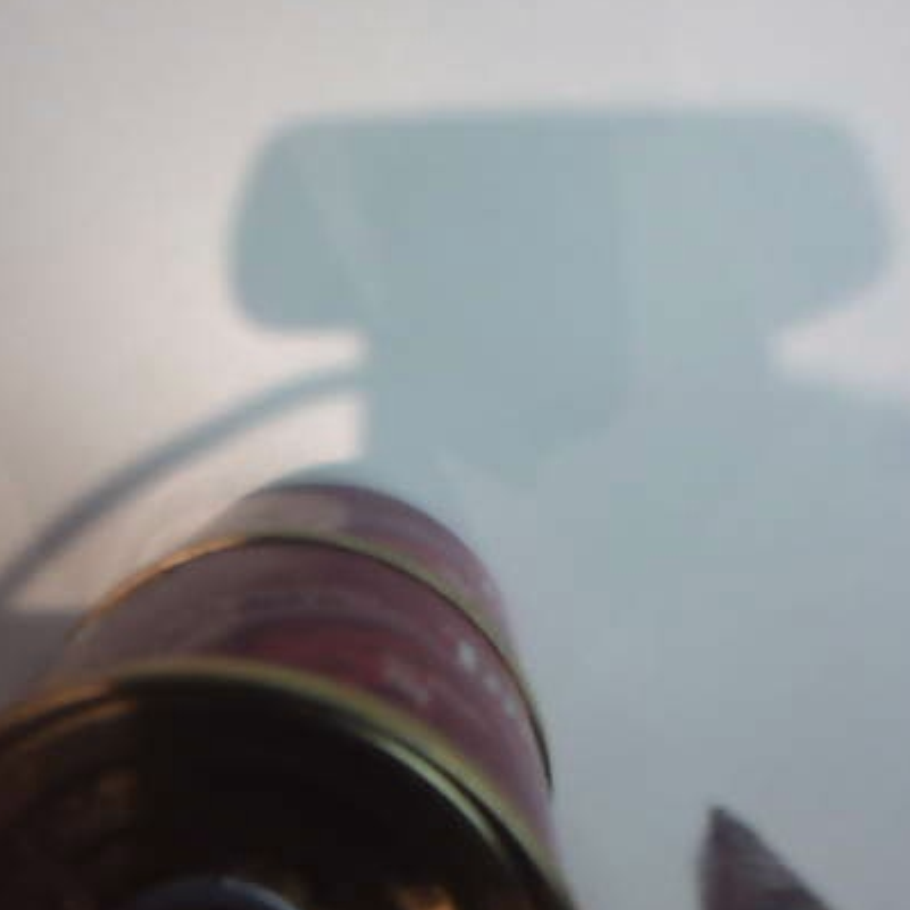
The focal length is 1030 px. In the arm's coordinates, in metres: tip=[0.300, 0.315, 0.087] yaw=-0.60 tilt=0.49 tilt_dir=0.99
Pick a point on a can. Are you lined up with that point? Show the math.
Can: at (271, 763)
Where the gripper would land: (307, 827)
Gap right in the image: about 0.000 m
Gap up in the image: about 0.016 m
Image right, in the arm's axes = (cos(yaw), sin(yaw)) = (cos(-0.60), sin(-0.60)) = (0.825, -0.565)
Image up, in the arm's axes = (-sin(yaw), cos(yaw)) = (0.565, 0.825)
Move = gap right * image right + gap up * image up = 0.000 * (0.825, -0.565) + 0.016 * (0.565, 0.825) = (0.009, 0.013) m
New position = tip + move = (0.300, 0.315) + (0.009, 0.013) = (0.309, 0.328) m
Distance to move = sqrt(0.009^2 + 0.013^2) = 0.016 m
Lined up (within 0.02 m)? 0.016 < 0.02, so yes
